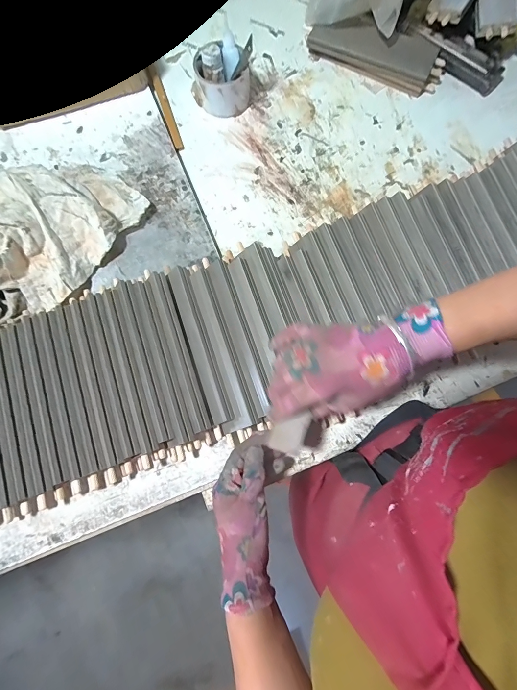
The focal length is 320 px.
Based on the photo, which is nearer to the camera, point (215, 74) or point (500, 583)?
point (500, 583)

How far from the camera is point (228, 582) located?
0.30 m

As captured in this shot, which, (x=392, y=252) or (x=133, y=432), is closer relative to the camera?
(x=133, y=432)

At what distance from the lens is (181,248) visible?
0.46 m

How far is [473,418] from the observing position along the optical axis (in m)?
0.21

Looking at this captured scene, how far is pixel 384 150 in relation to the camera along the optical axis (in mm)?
512

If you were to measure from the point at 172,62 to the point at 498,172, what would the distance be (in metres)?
0.56

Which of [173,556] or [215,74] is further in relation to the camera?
[173,556]

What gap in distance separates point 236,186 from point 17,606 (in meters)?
1.83

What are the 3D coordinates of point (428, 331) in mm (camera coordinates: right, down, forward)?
(144, -12, 267)

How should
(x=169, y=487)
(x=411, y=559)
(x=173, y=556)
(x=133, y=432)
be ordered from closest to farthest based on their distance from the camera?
(x=411, y=559) < (x=133, y=432) < (x=169, y=487) < (x=173, y=556)

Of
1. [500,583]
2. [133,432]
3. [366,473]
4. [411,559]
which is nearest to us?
[500,583]

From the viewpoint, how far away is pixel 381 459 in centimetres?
31.2

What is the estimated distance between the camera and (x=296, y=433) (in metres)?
0.33

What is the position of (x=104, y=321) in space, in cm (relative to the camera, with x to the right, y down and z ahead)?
(-18.7, -2.9, 38.4)

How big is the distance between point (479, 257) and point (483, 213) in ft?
0.21

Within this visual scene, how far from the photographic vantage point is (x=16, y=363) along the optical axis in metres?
0.38

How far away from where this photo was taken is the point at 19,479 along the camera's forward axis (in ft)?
1.15

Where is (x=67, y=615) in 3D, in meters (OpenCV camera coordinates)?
(-0.771, 1.094, 1.278)

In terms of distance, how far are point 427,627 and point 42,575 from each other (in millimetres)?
1655

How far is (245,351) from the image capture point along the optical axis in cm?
37.9

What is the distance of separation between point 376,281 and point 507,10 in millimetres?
501

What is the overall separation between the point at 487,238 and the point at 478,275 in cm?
5.4
